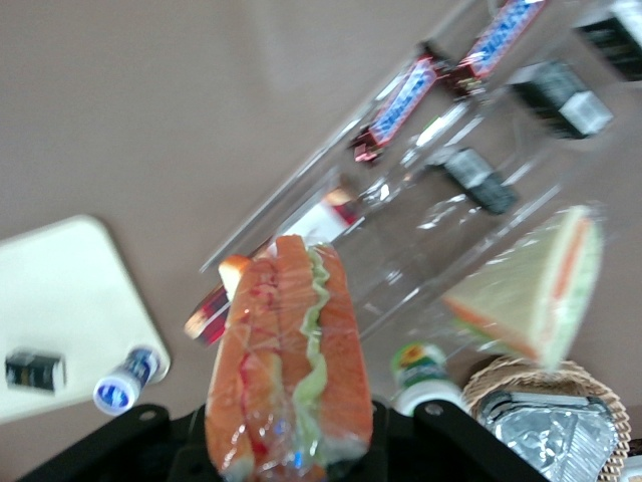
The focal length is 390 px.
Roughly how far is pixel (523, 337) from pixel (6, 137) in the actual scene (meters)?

The distance is about 0.642 meters.

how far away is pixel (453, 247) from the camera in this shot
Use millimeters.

503 millimeters from the camera.

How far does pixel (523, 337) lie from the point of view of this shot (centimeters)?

It's 26.3 centimeters away.

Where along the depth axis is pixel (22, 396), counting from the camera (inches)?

I'd say 24.6 inches.

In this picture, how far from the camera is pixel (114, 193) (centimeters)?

Maybe 51.9 centimeters.

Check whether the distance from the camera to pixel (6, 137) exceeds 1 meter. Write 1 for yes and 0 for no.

0

